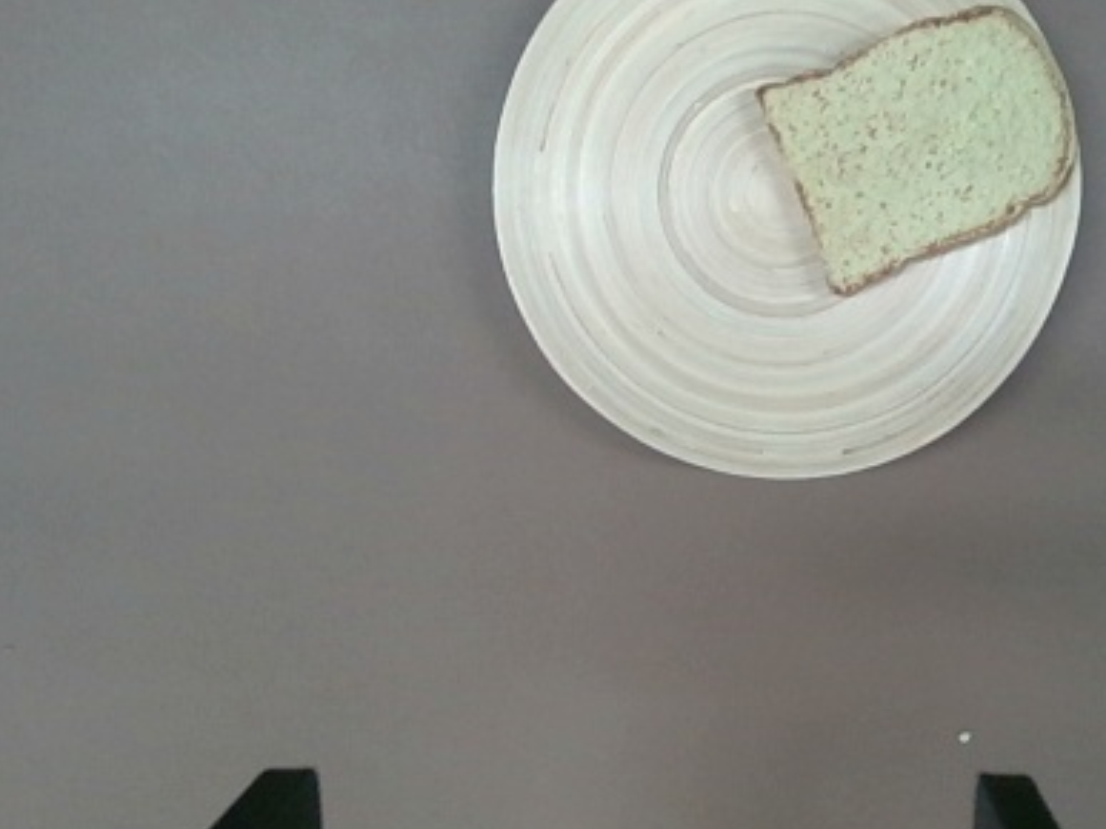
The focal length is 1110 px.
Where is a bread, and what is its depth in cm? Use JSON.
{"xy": [927, 138], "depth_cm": 56.1}
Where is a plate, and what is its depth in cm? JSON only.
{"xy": [673, 295], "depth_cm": 60.8}
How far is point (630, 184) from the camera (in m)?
0.598
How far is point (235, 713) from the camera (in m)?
0.664
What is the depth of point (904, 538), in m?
0.644
